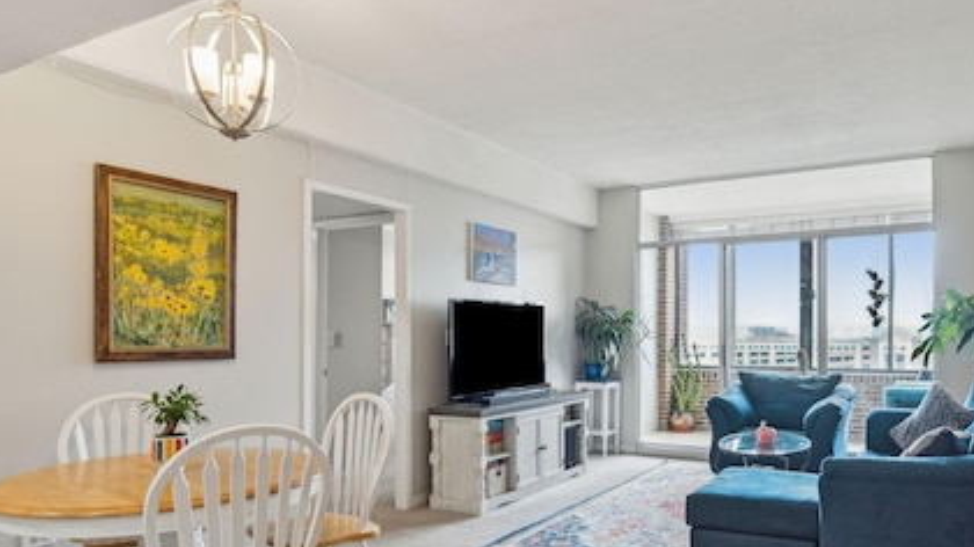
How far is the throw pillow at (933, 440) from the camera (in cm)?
297.7
